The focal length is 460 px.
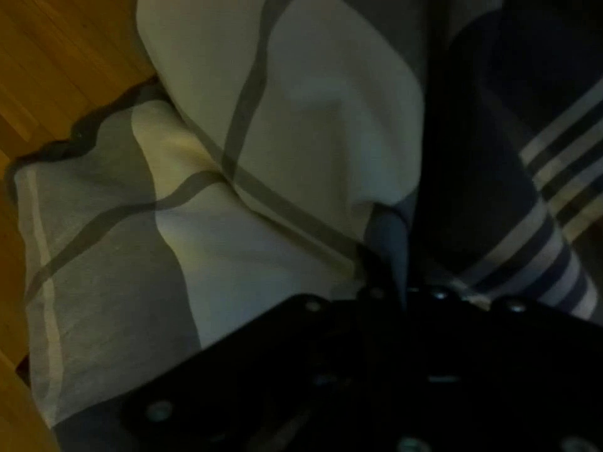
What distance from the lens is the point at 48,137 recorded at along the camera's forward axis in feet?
3.434

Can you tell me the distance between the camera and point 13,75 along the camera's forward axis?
3.384 feet

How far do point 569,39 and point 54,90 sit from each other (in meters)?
1.094

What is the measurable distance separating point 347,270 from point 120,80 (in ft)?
3.118

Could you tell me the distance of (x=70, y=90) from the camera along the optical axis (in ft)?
3.291

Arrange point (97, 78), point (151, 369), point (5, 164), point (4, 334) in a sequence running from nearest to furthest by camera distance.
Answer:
point (151, 369), point (97, 78), point (5, 164), point (4, 334)

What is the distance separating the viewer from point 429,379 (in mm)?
91

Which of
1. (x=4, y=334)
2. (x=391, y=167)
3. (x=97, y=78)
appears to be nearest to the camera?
(x=391, y=167)

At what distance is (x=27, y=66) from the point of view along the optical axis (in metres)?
1.016

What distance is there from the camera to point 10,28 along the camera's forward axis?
100.5cm

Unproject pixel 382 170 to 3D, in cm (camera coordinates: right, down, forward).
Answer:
(2.5, -1.7, 14.1)

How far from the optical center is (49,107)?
1028 millimetres

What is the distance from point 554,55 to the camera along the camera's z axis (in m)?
0.157

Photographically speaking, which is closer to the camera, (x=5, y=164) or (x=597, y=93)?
(x=597, y=93)

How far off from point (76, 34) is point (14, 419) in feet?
3.411

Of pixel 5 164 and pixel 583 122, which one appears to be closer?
pixel 583 122

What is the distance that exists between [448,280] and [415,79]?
2.49 inches

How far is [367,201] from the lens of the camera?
0.143 m

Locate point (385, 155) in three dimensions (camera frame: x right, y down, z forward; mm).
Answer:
(26, -21, 141)

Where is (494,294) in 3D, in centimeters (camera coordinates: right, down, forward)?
(6.0, 2.1, 14.4)

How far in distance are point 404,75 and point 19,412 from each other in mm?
1488

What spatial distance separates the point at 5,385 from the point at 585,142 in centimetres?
149.1

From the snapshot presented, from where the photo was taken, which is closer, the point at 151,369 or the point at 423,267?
the point at 423,267
